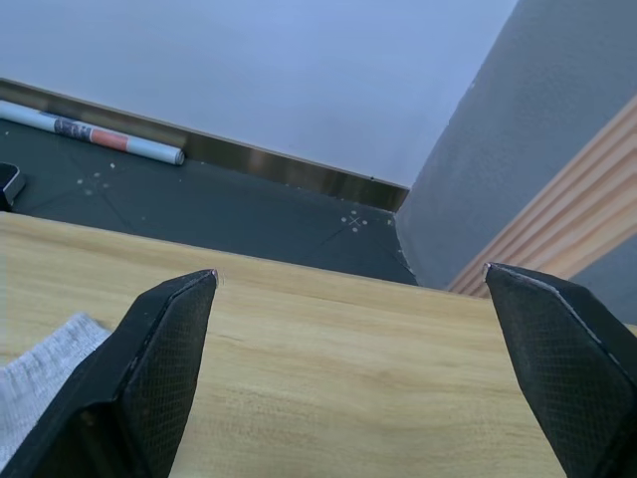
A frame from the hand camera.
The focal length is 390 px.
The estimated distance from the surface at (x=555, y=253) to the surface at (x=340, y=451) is 0.55 m.
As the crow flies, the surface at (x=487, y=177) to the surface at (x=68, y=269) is 0.77 m.
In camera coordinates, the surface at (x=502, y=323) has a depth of 0.10 m.
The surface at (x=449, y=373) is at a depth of 0.21 m.
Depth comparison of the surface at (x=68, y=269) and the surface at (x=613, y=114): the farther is the surface at (x=613, y=114).
